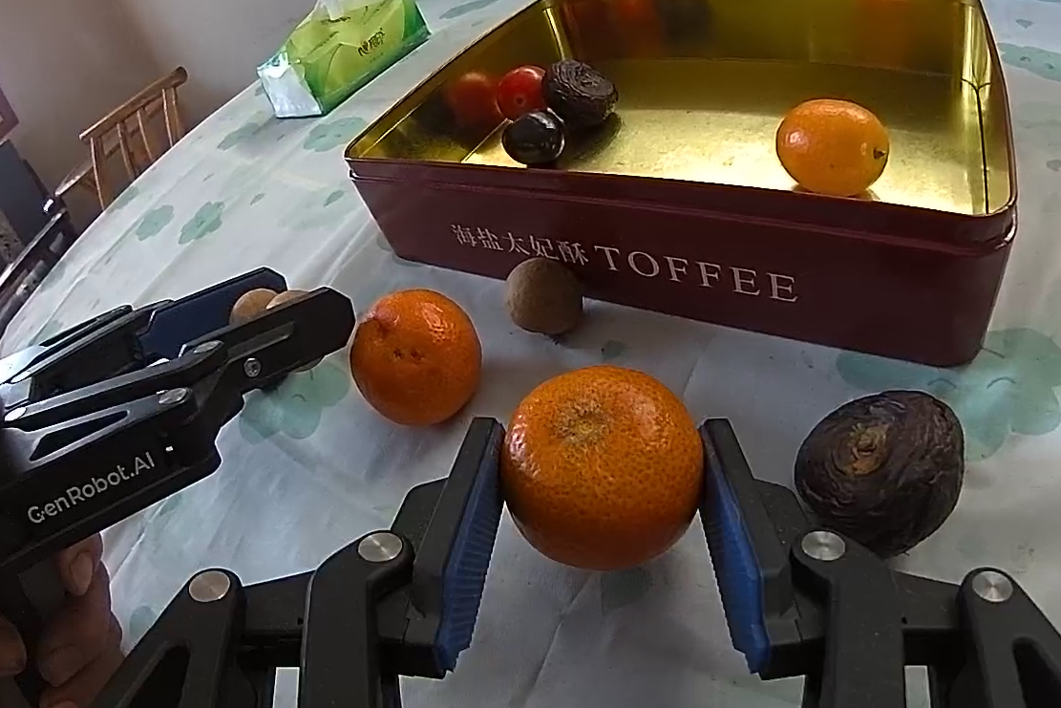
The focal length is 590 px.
Quick check: width of the orange at [604, 452]?
A) 76mm
B) 156mm
C) 37mm
Answer: C)
Which is nearest the camera out of the dark wrinkled avocado at [880, 469] and the small brown fruit at [541, 288]?
A) the small brown fruit
B) the dark wrinkled avocado
Answer: B)
Judging by the image, how wide do you think the small brown fruit at [541, 288] is?
A) 23mm
B) 50mm
Answer: A)
I need to know which is nearer the camera, the orange at [604, 452] or the green tissue pack at [365, 25].
A) the orange
B) the green tissue pack
Answer: A)
how far away is the green tissue pack at [365, 25] from the orange at [604, 452]
A) 455mm
B) 793mm
C) 261mm
D) 1382mm
Answer: A)
